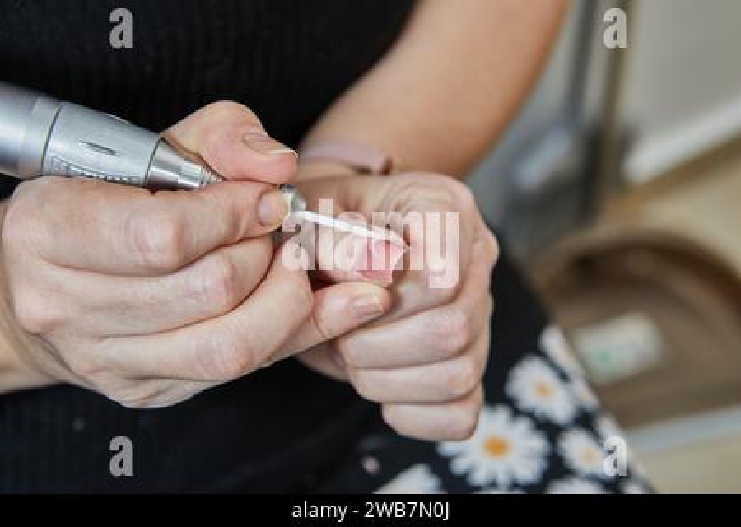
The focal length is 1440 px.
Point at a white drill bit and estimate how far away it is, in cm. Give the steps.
Pixel: (344, 226)
Edge pixels: (293, 213), (397, 242)
Size in pixels = √((397 − 293)² + (242 − 213)²) = 108 px
Real size ≈ 3.0 cm
Depth = focal length × real size / size in pixels = 1440 × 3.0 / 108 = 40.0 cm
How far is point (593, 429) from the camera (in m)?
0.49
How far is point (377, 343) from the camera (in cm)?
42.2
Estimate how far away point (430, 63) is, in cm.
50.5
